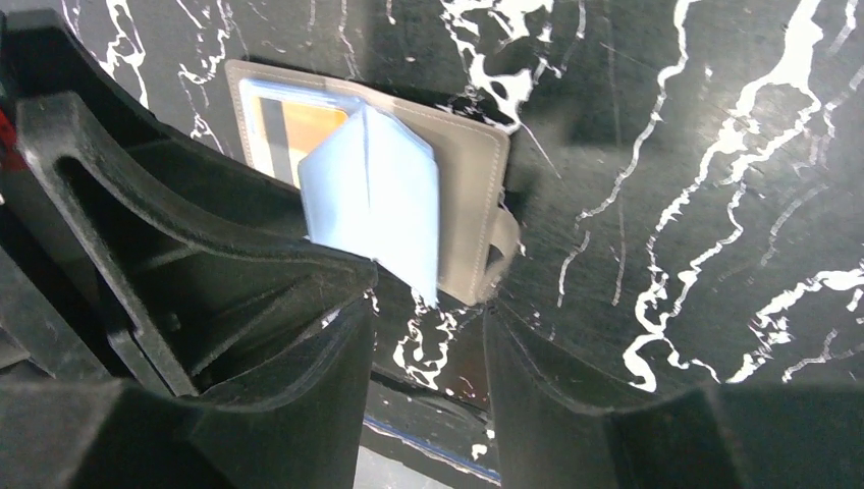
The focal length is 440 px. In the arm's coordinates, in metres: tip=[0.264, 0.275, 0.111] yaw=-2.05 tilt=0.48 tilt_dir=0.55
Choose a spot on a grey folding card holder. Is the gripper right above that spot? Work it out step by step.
Grey folding card holder: at (469, 145)
Where the gripper would land: (497, 193)
Error right in the image ~ -0.015 m
Error up in the image ~ 0.023 m
Image right, in the arm's axes = (cos(yaw), sin(yaw)) = (cos(-2.05), sin(-2.05)) = (-0.461, -0.887)
Image up, in the arm's axes = (-sin(yaw), cos(yaw)) = (0.887, -0.461)
Move = error right * image right + error up * image up = -0.015 * (-0.461, -0.887) + 0.023 * (0.887, -0.461) = (0.027, 0.003) m
New position = tip + move = (0.264, 0.275) + (0.027, 0.003) = (0.291, 0.278) m
Length of the move = sqrt(0.027**2 + 0.003**2) = 0.027 m
Lined up (within 0.02 m)? 0.027 >= 0.02, so no
